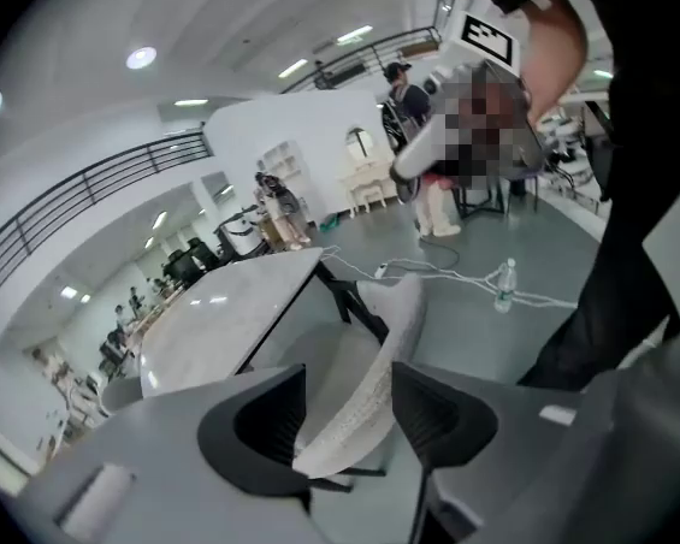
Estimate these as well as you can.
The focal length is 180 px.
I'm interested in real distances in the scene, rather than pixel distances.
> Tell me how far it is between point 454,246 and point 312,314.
1.50 meters.
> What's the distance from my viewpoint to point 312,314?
1.61 meters.
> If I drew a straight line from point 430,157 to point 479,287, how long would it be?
1.31 meters.
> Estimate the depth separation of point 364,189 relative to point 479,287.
2.27 meters.
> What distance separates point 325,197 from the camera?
3.76 meters.
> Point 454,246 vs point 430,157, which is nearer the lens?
Point 430,157.
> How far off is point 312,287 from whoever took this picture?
2.02 meters.
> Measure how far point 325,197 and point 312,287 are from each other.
2.49 meters.
